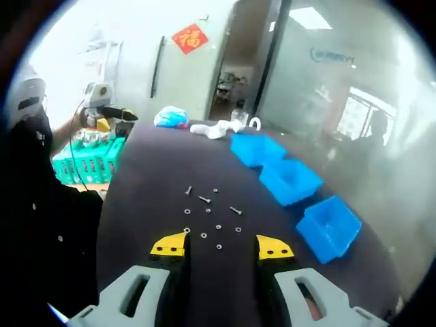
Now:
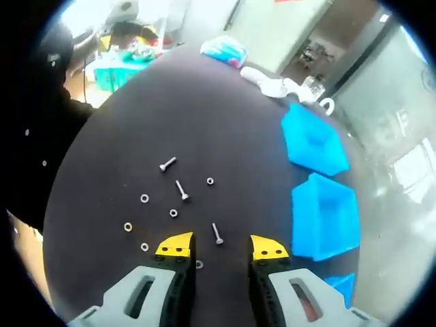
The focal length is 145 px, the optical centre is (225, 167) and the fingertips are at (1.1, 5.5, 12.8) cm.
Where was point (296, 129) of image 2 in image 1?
[242, 148]
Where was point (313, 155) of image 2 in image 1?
[259, 155]
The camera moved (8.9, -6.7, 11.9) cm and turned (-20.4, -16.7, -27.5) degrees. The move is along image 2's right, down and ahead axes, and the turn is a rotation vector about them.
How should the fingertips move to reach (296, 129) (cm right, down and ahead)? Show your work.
In image 1: (242, 148)
Lens distortion: too large to triangulate
Estimated depth ≈ 24.0 cm
Right of the camera ≈ 13.1 cm
Down from the camera ≈ -7.1 cm
Offset = (right, down, depth) - fingertips = (13.1, -7.1, 24.0) - (1.1, 5.5, 12.8) = (12.0, -12.6, 11.2) cm
If I closed now, would that point be between the fingertips? no
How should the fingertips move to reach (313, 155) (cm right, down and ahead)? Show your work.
In image 1: (259, 155)
Lens distortion: too large to triangulate
Estimated depth ≈ 22.3 cm
Right of the camera ≈ 15.7 cm
Down from the camera ≈ -2.2 cm
Offset = (right, down, depth) - fingertips = (15.7, -2.2, 22.3) - (1.1, 5.5, 12.8) = (14.6, -7.7, 9.5) cm
If I closed now, would that point be between the fingertips? no
